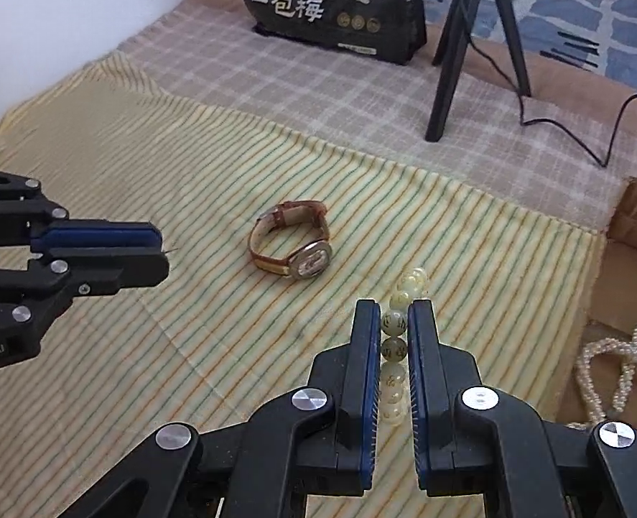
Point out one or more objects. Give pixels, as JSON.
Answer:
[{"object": "pale bead bracelet", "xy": [396, 347]}]

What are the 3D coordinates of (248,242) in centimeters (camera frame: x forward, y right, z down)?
(30.7, -4.9, -1.1)

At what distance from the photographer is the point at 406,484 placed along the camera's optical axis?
21.7cm

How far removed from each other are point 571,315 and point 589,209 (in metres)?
0.107

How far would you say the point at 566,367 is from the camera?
9.15 inches

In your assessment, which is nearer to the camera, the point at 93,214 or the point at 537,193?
the point at 537,193

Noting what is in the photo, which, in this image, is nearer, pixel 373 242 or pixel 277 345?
pixel 277 345

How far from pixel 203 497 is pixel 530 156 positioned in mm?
368

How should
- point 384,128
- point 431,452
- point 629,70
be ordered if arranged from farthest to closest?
point 629,70 → point 384,128 → point 431,452

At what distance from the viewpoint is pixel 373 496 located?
0.216 metres

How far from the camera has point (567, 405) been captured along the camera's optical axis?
217 mm

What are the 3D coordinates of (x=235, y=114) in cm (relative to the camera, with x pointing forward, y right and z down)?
(41.7, -8.5, -13.9)

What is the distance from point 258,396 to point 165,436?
0.191m

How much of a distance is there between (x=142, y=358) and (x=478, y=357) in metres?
0.217

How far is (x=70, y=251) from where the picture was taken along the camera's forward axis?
157 millimetres

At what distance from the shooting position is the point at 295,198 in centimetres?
34.6

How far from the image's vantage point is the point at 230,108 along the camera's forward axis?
429mm

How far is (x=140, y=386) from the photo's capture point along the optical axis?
0.268 metres
